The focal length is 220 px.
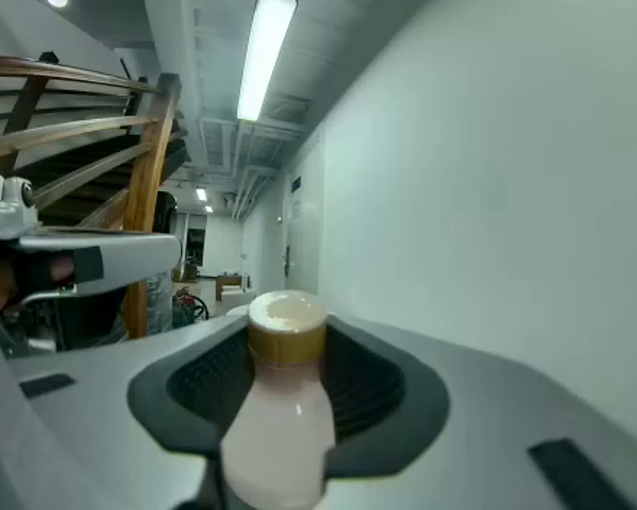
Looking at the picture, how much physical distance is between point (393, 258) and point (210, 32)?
1.512 metres

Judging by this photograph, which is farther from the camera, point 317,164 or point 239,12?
point 317,164

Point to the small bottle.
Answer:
[277,435]

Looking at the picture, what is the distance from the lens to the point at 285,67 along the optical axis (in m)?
1.093

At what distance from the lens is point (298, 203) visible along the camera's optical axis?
5.452 ft

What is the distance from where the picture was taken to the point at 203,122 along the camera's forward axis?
55.00 inches

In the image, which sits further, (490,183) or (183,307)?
(183,307)

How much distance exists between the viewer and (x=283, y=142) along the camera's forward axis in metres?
1.888

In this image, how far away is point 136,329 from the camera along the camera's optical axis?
90.8 centimetres

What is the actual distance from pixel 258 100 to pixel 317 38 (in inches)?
20.85

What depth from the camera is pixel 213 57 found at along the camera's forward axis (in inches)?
36.24

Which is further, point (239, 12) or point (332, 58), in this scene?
point (332, 58)

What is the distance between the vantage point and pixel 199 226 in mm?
3261

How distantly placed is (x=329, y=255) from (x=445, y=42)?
1075 mm

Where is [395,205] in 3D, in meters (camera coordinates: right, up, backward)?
(0.281, 0.172, -0.759)

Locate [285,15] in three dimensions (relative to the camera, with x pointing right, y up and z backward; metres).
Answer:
(-0.105, 0.974, -0.562)

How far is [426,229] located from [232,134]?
1721 mm

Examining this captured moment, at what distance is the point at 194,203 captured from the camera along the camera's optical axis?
2.899 metres
